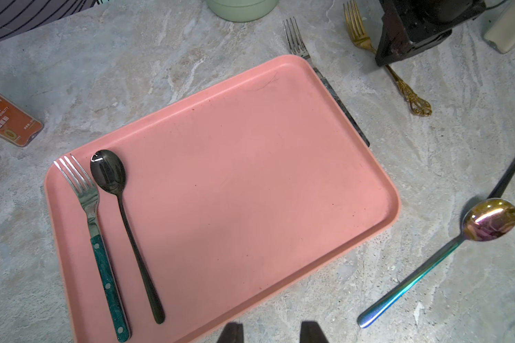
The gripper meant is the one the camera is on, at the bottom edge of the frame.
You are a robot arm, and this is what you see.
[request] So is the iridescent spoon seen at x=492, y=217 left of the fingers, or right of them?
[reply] Right.
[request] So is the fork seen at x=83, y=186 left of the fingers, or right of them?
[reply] Left.
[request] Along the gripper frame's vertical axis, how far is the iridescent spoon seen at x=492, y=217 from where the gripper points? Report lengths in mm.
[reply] 43 millimeters down.
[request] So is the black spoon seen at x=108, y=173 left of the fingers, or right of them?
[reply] Left.
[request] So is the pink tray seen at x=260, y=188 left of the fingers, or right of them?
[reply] Left.
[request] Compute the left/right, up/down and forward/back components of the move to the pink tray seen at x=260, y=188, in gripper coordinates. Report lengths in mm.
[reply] 15 millimeters left, then 31 millimeters down, then 203 millimeters forward.
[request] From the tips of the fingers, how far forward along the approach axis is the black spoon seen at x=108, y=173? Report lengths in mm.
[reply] 207 millimeters.
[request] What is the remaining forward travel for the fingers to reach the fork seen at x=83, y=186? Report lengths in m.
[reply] 0.209 meters.
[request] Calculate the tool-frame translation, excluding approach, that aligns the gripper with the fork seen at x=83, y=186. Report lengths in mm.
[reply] 241 millimeters left, then 30 millimeters down.
